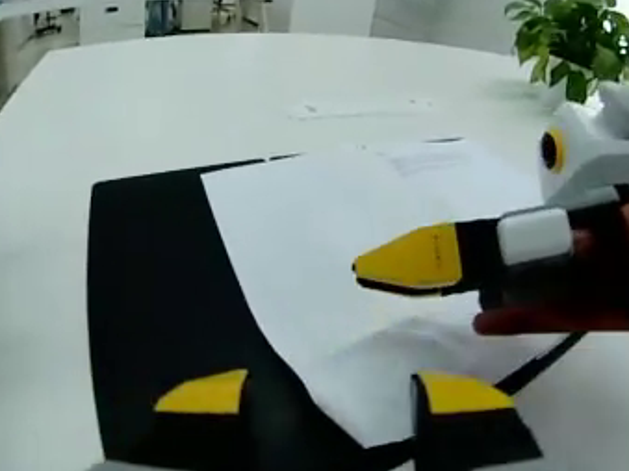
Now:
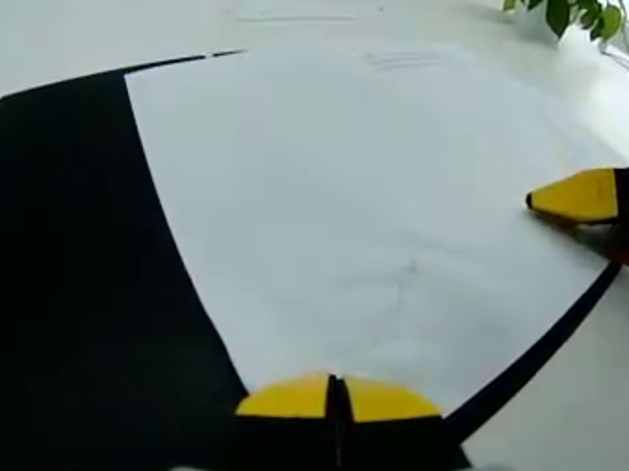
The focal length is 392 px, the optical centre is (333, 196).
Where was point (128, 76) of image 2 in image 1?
[204, 176]
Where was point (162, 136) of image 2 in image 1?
[237, 233]
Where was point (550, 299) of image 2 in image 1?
[509, 363]
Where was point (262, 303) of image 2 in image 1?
[310, 357]
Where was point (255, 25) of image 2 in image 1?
[303, 123]
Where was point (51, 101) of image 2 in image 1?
[140, 191]
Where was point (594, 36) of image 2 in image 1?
hidden
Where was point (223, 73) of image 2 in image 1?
[280, 177]
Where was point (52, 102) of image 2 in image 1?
[142, 193]
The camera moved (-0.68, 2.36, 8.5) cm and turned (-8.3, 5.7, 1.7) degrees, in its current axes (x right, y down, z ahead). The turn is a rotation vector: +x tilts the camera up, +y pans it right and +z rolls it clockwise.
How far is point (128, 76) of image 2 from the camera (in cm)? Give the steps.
In image 1: (204, 176)
Lens distortion: too large to triangulate
Depth: about 26.0 cm
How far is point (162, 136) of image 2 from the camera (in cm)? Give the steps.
In image 1: (237, 233)
Lens distortion: too large to triangulate
Depth: about 21.0 cm
